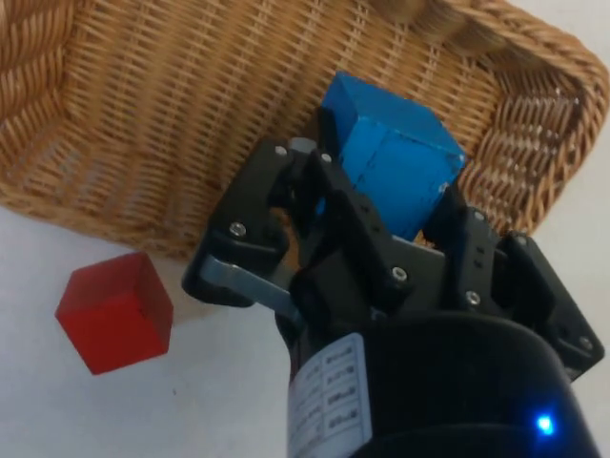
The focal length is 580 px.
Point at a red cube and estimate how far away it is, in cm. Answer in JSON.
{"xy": [116, 313], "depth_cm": 34.3}
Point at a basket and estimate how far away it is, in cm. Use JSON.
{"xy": [172, 123], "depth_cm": 32.9}
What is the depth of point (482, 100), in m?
0.348
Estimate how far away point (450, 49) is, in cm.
33.0
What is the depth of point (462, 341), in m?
0.116
